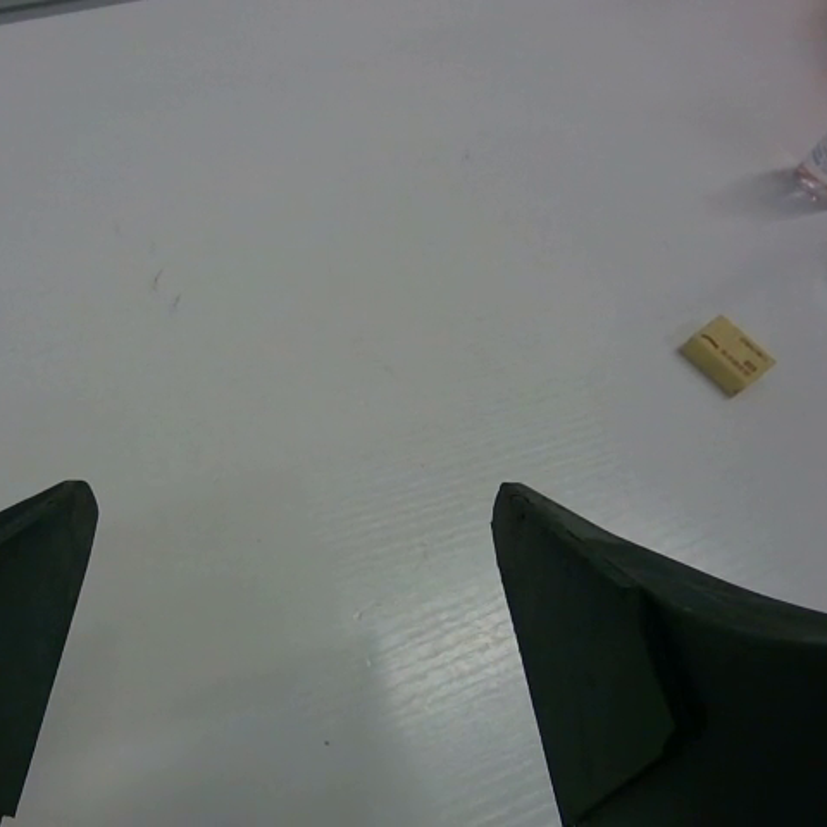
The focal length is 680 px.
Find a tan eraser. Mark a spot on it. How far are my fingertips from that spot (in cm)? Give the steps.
Where the fingertips would meet: pixel (289, 496), depth ≈ 14.9 cm
Tan eraser: pixel (722, 352), depth ≈ 29.8 cm
Forward = object depth − fingertip depth = 29.8 − 14.9 = 14.9 cm
Right of the fingertips ≈ 18.7 cm
Down from the fingertips ≈ -4.8 cm
Distance = √(forward² + right² + down²) = √(14.9² + 18.7² + (-4.8)²) = 24.4 cm
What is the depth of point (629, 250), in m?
0.337
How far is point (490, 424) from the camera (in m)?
0.291
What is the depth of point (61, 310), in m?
0.311
